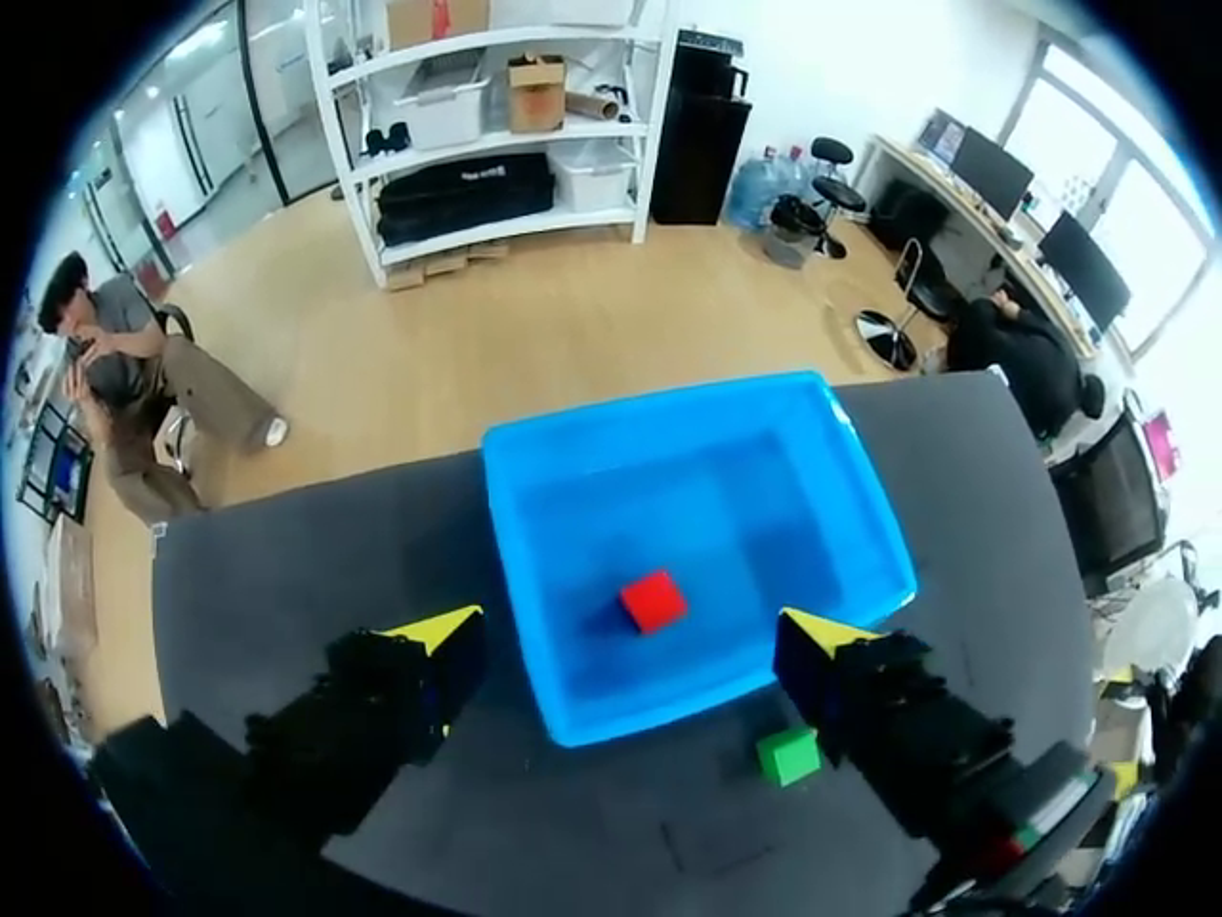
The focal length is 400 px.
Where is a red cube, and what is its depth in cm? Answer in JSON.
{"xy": [650, 602], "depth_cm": 21.5}
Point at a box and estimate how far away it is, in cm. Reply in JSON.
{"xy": [764, 505], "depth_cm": 28.2}
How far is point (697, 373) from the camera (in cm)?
126.2
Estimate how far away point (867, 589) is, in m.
0.232
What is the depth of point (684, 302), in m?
1.395
